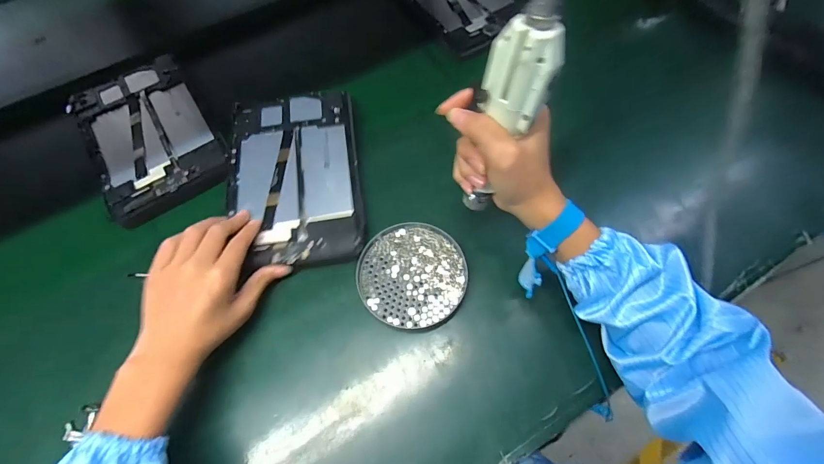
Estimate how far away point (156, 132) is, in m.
0.484
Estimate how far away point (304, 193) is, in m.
0.432
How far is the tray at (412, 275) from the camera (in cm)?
39.0
